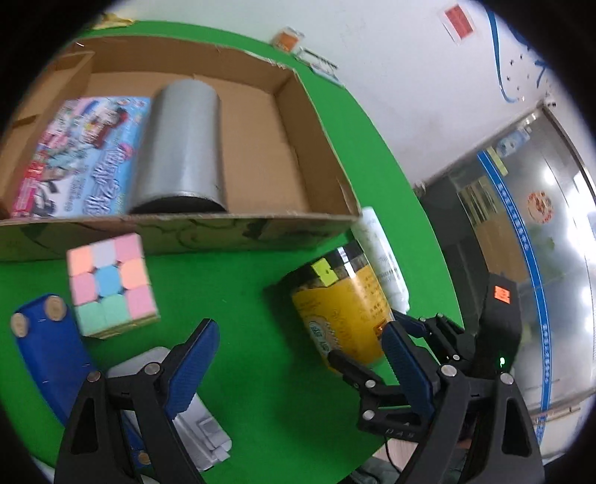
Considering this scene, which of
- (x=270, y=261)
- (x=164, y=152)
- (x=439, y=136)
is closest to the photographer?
(x=164, y=152)

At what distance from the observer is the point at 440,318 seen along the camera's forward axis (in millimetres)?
206

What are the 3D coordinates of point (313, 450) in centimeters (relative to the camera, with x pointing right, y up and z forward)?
(1.7, -20.8, 18.1)

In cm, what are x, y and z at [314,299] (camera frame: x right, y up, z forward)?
(1.4, -3.6, 18.9)

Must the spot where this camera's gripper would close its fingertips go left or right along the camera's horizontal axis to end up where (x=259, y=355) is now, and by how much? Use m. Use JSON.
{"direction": "left", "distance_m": 0.036}

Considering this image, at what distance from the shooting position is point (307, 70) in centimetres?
62.2

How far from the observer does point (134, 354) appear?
0.446ft

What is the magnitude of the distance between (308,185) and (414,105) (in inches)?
52.52

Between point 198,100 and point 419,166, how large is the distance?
2.17 metres

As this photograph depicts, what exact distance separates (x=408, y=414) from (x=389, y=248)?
23.9 cm

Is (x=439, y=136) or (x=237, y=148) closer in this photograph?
(x=237, y=148)

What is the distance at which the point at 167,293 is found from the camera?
171mm

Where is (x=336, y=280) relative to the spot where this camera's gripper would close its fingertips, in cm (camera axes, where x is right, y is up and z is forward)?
(3.1, 1.6, 5.2)

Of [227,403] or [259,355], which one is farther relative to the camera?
[259,355]

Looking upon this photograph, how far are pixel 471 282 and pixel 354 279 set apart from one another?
2457mm

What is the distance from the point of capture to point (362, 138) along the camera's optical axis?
55.7cm

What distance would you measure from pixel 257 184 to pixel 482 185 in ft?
7.97

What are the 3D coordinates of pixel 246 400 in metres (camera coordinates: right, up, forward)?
(-0.047, -0.128, 0.172)

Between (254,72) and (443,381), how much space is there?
18.58 inches

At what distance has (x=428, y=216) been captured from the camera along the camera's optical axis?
225.0cm

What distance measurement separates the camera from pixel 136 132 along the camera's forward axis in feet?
0.51

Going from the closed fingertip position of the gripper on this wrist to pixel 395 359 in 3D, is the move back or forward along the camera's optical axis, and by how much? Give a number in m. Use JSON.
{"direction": "back", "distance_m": 0.042}

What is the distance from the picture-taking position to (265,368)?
0.20 meters

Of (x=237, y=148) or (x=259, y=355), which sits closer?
(x=259, y=355)

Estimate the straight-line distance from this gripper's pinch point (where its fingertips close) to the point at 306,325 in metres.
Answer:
0.08

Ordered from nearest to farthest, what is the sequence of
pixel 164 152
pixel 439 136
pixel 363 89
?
pixel 164 152, pixel 363 89, pixel 439 136

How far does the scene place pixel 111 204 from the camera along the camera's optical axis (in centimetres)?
12.9
